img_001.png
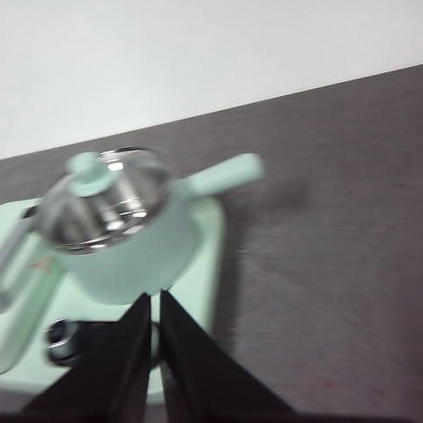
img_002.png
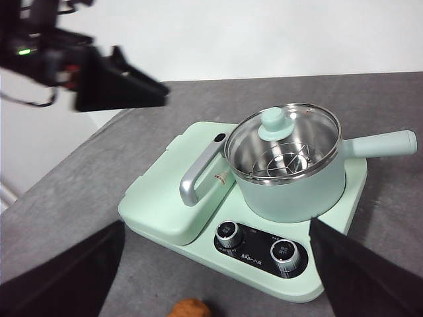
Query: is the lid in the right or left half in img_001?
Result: left
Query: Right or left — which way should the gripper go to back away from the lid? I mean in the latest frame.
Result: left
